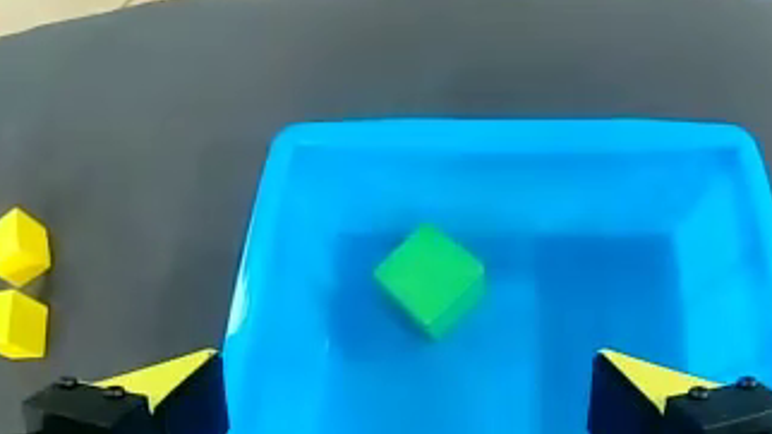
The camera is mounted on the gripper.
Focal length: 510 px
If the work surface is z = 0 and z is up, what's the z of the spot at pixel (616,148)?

2.7 inches.

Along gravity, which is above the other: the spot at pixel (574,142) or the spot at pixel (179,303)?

The spot at pixel (574,142).

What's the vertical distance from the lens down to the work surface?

8.1 inches.

